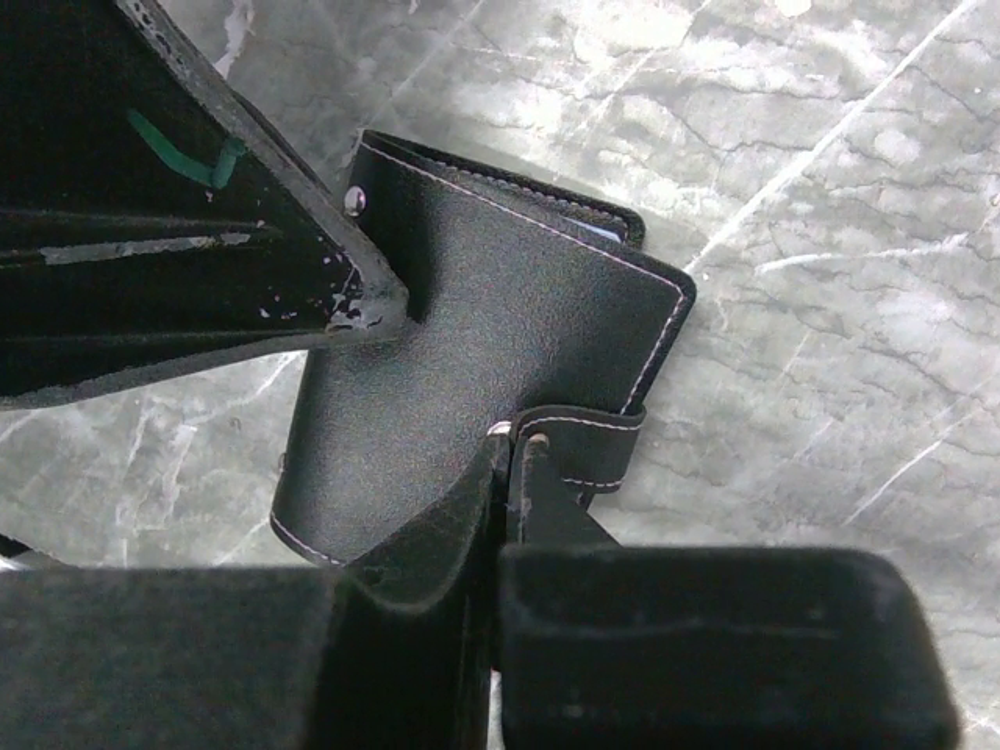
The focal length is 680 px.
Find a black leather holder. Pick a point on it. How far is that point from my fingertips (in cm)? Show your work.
Where the fingertips would meet: at (517, 457), depth ~ 14.9 cm
Black leather holder: at (547, 311), depth ~ 15.2 cm
Ahead = object depth - fingertip depth = 15.2 - 14.9 = 0.3 cm
Right of the fingertips ~ 0.7 cm
Down from the fingertips ~ -3.2 cm
Total distance = sqrt(ahead**2 + right**2 + down**2) = sqrt(0.3**2 + 0.7**2 + (-3.2)**2) = 3.3 cm
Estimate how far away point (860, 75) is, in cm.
14.9
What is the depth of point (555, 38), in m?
0.154
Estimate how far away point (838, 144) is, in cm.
15.3
